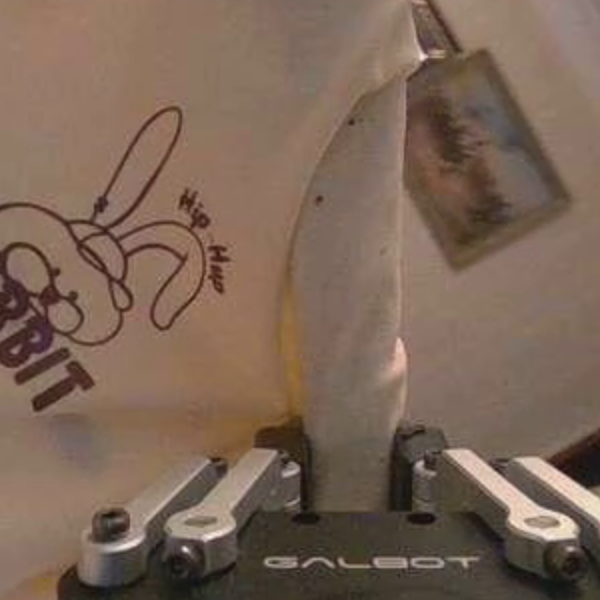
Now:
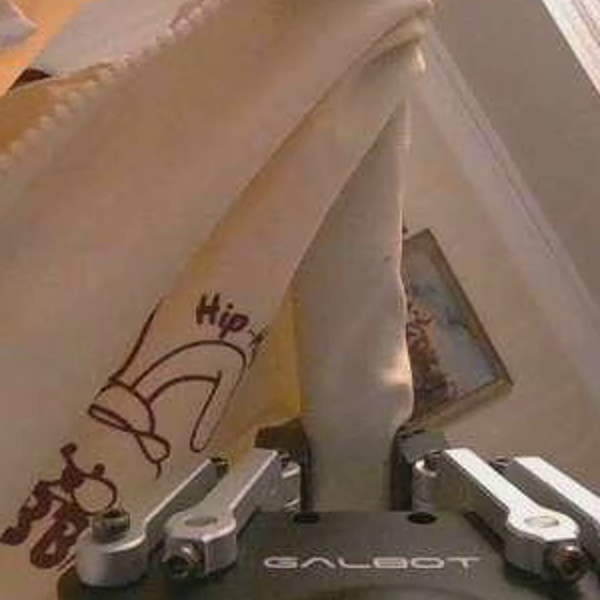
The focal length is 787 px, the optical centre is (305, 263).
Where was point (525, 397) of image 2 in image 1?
[584, 213]
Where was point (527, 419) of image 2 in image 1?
[586, 237]
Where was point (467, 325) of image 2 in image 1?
[523, 145]
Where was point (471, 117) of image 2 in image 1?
out of view
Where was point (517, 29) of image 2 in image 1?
out of view
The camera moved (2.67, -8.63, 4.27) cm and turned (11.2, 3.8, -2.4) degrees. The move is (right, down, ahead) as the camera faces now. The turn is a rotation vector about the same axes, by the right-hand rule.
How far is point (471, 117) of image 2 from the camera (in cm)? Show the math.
In image 1: out of view, so can't triangulate
Estimated depth ≈ 378.9 cm
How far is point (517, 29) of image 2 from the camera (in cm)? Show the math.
In image 1: out of view, so can't triangulate
Estimated depth ≈ 310.9 cm
